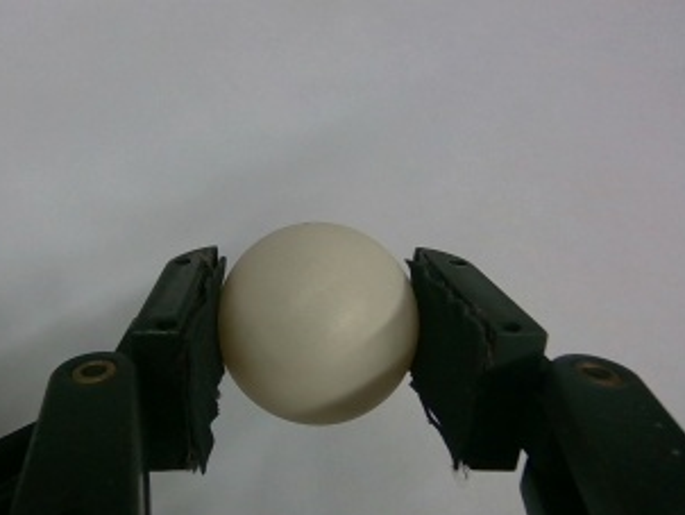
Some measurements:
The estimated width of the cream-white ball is 33 millimeters.
